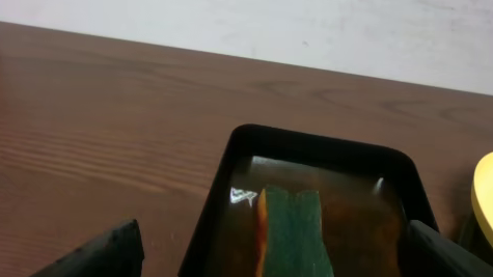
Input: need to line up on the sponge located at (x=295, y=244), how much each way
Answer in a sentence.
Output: Shift it 1.8 centimetres right and 11.8 centimetres down.
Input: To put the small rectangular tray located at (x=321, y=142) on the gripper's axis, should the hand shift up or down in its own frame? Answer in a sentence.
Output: Go down.
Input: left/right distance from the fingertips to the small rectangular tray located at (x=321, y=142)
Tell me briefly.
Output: Around 5.2 centimetres right.
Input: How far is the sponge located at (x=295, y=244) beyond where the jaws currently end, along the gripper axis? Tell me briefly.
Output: 11.0 centimetres from the fingertips.
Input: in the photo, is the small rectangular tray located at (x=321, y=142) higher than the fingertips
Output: Yes.
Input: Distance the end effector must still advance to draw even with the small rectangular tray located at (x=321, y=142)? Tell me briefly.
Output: The small rectangular tray located at (x=321, y=142): 23.6 centimetres.
